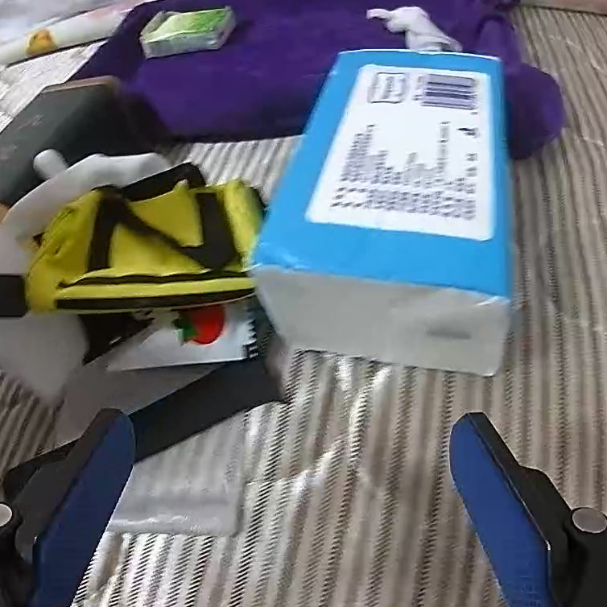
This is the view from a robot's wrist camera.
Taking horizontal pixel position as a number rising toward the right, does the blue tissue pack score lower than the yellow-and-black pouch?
no
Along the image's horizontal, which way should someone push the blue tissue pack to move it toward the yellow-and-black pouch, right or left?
left
